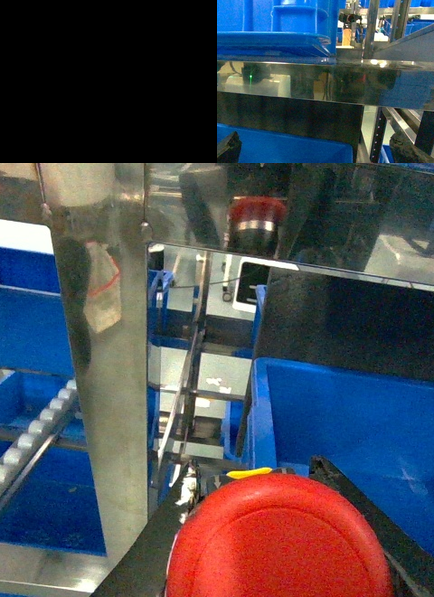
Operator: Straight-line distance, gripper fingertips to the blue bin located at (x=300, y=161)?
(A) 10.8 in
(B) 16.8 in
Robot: B
